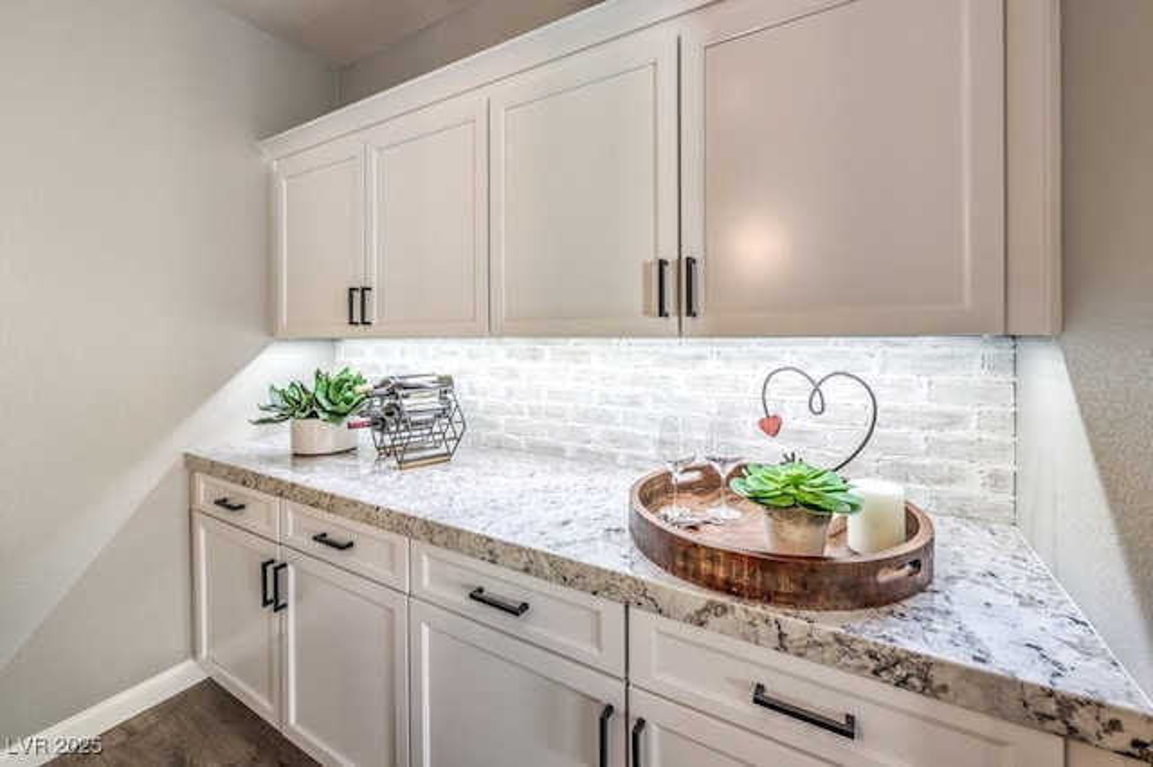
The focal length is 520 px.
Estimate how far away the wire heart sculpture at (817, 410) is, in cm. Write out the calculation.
Endpoints: (759, 418), (878, 418)
Actual size ≈ 31.7 cm
Size in pixels = 878 − 759 = 119 px
Depth = focal length × actual size / size in pixels = 520 × 31.7 / 119 = 138.5 cm
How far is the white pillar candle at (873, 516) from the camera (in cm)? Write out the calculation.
Endpoints: (872, 478), (872, 553)
Actual size ≈ 13.7 cm
Size in pixels = 553 − 478 = 75 px
Depth = focal length × actual size / size in pixels = 520 × 13.7 / 75 = 95.0 cm
